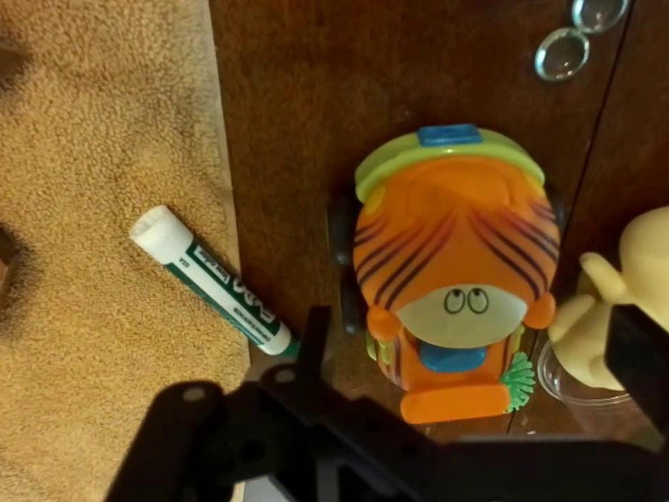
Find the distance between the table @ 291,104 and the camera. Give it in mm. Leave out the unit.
192
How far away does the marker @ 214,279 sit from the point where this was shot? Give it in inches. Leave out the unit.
9
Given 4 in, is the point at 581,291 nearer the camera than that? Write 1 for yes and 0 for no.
0
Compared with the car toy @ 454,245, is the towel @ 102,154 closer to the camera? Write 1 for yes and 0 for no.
0
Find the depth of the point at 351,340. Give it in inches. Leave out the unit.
11
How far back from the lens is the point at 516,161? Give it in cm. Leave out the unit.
18
